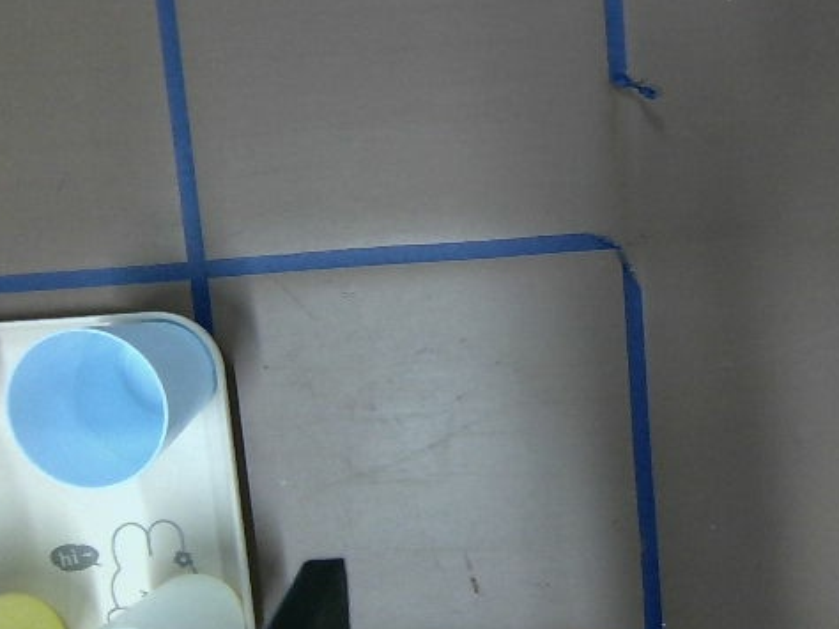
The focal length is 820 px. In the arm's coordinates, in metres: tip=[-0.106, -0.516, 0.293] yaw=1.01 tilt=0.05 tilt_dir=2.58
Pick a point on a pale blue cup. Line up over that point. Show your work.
Pale blue cup: at (103, 396)
Going straight down, the gripper lands at: (569, 349)
Error right in the image ≈ -0.252 m
Error up in the image ≈ -0.016 m
Image right, in the arm's axes = (cos(yaw), sin(yaw)) = (cos(1.01), sin(1.01)) = (0.532, 0.847)
Image up, in the arm's axes = (-sin(yaw), cos(yaw)) = (-0.847, 0.532)
Move = error right × image right + error up × image up = -0.252 × (0.532, 0.847) + (-0.016) × (-0.847, 0.532) = (-0.121, -0.222) m
Goal = tip + move = (-0.106, -0.516) + (-0.121, -0.222) = (-0.227, -0.738) m
Distance to move = √((-0.121)² + (-0.222)²) = 0.253 m
Lined up to begin with (within 0.02 m)? 0.253 ≥ 0.02, so no
